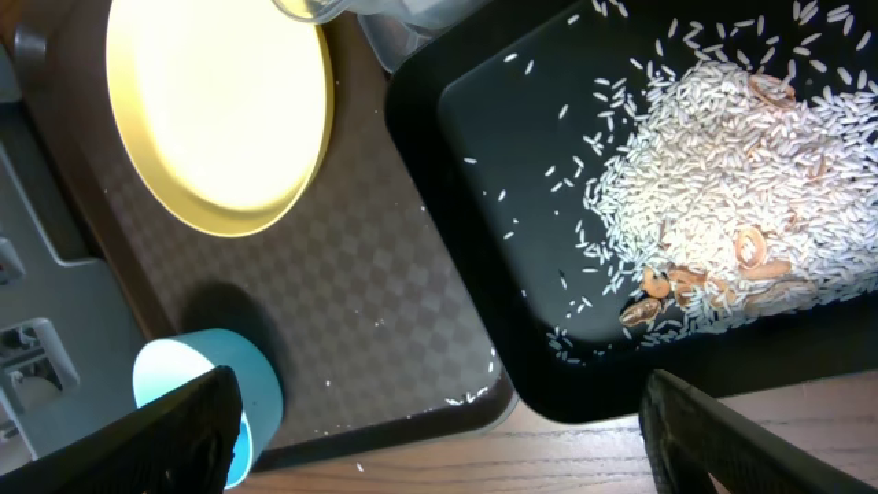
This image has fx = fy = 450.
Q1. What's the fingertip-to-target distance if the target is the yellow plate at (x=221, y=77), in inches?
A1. It measures 11.1 in.

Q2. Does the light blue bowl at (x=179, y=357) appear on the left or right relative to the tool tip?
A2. For the light blue bowl at (x=179, y=357), it's left.

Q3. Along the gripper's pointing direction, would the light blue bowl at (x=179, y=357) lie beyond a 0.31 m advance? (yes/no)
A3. no

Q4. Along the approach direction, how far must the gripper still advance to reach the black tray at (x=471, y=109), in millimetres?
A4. 169 mm along the approach axis.

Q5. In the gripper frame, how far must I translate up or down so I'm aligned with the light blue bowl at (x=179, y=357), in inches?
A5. The gripper should go 5.2 in down.

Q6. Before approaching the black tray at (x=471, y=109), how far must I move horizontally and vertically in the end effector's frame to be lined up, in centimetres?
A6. The gripper should go 1.8 cm right and 3.9 cm up.

